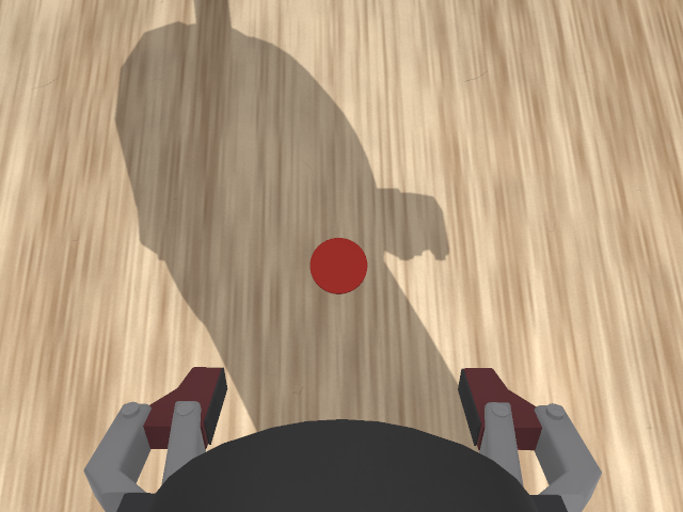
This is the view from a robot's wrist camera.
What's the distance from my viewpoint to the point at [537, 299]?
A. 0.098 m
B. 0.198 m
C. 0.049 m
B.
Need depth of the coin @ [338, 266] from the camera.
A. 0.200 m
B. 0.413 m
A.
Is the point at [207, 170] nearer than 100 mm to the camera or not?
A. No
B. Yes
A.
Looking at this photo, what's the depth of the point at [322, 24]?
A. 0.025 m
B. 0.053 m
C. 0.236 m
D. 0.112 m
C.
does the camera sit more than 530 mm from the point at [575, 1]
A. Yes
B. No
B.
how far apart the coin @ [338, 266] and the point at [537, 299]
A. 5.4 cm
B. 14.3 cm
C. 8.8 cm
C.
